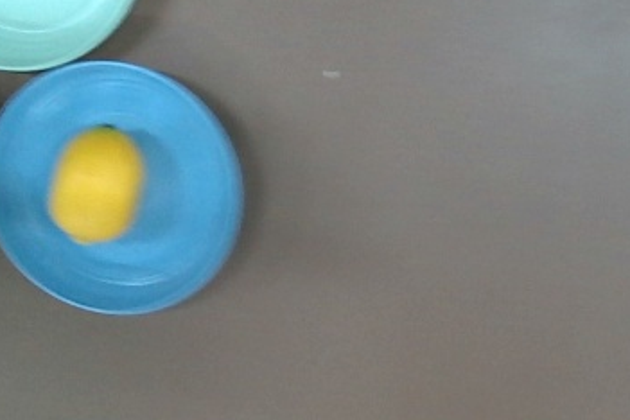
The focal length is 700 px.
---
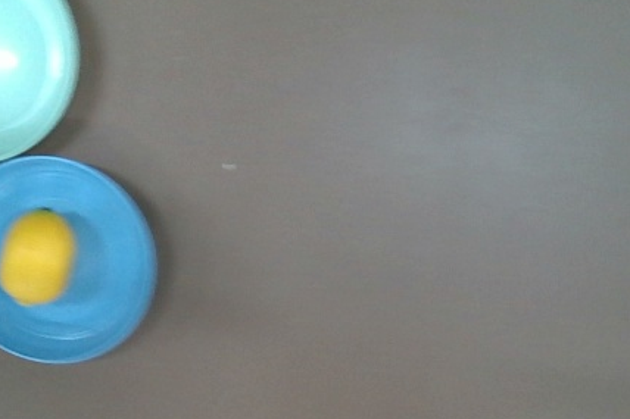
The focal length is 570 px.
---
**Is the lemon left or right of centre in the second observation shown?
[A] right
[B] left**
B

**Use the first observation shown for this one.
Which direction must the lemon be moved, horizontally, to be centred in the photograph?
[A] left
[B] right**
B

